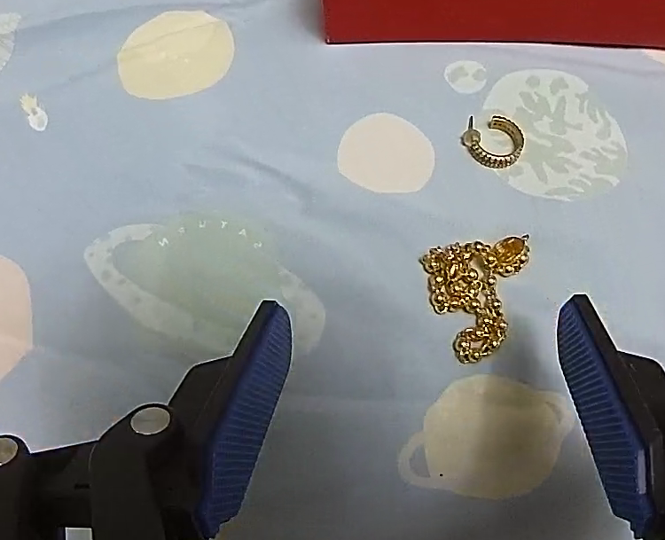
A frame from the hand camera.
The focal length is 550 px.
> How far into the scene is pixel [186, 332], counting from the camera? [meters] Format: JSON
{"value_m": 0.145}
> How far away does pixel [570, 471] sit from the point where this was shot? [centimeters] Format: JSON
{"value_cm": 12.4}
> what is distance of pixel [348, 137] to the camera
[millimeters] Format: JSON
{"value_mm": 166}
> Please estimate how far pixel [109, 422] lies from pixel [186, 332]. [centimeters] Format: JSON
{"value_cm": 3.4}
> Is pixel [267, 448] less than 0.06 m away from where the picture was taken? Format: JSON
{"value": false}
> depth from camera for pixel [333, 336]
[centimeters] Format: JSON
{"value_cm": 14.3}
